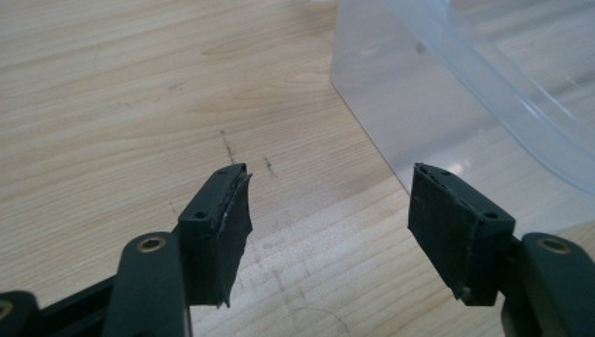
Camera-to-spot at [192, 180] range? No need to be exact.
about 8 inches
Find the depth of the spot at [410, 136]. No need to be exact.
about 7 inches
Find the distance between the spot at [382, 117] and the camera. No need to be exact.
about 7 inches
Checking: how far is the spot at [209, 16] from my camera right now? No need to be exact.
about 11 inches
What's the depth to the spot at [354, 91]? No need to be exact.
about 8 inches
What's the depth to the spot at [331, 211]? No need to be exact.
about 7 inches
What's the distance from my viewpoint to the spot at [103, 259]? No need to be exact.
about 7 inches
